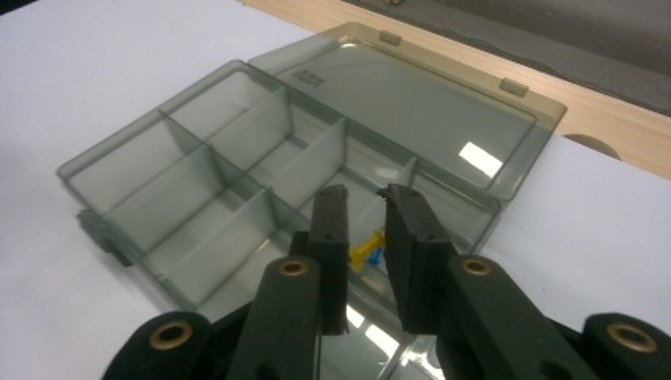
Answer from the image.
### What's the depth to the box seen at (x=119, y=159)?
20.5cm.

### Along the viewing direction, how far away is the surface at (x=551, y=233)?
20.2cm.

### Not the pixel distance, the real one: how far is the surface at (x=369, y=114) from the box seen at (x=119, y=159)?
16.9cm.

